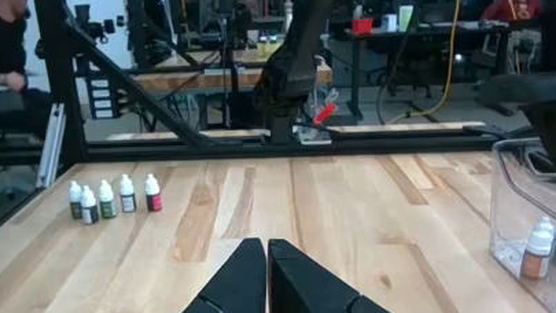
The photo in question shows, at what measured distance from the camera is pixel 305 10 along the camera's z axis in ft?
2.16

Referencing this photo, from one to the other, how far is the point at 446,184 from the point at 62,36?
618 millimetres

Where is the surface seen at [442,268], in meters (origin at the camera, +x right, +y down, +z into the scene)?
(0.153, 0.106, 0.436)

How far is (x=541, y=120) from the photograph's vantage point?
16.26 inches

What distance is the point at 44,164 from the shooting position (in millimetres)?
669

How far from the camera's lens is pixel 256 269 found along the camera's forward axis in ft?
0.28

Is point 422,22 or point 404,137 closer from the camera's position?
point 404,137

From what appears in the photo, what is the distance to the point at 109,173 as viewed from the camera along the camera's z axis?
71.2 centimetres

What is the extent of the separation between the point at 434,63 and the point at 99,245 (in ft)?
11.69

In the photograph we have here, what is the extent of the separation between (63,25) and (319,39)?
1.306 feet

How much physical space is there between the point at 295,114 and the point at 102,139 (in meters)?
0.37

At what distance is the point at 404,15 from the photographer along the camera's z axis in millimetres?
3349

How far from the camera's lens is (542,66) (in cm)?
41.9

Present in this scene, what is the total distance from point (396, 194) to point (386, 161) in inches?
5.14

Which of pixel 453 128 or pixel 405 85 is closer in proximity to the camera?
pixel 453 128

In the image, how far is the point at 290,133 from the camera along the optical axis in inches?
30.36

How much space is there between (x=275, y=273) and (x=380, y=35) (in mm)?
3412

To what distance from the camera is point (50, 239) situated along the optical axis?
496 millimetres

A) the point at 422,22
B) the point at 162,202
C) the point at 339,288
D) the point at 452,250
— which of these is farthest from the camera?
the point at 422,22

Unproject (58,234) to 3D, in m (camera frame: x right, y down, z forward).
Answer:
(-0.259, 0.091, 0.507)

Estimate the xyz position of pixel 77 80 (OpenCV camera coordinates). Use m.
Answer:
(-0.366, -0.139, 0.805)

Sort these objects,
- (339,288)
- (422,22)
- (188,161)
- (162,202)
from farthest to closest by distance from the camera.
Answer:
1. (422,22)
2. (188,161)
3. (162,202)
4. (339,288)
